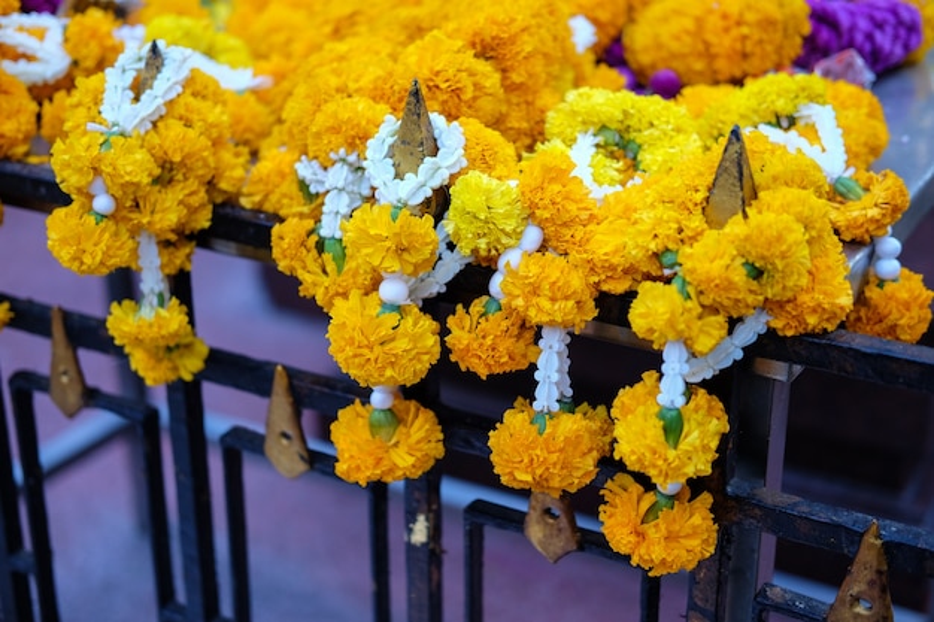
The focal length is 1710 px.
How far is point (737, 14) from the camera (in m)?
1.041
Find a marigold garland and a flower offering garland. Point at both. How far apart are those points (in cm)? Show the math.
Marigold garland: pixel (549, 448), depth: about 83.5 cm
Flower offering garland: pixel (145, 193), depth: about 91.5 cm
Offset in the image plane: about 25.0 cm
Depth offset = 91.5 - 83.5 = 8.0 cm
Straight-line distance = sqrt(offset in the image plane^2 + depth offset^2) = sqrt(25.0^2 + 8.0^2) = 26.2 cm
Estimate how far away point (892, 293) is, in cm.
86.1
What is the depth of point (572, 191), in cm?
83.4
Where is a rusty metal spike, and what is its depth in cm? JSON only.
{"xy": [418, 148], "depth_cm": 84.0}
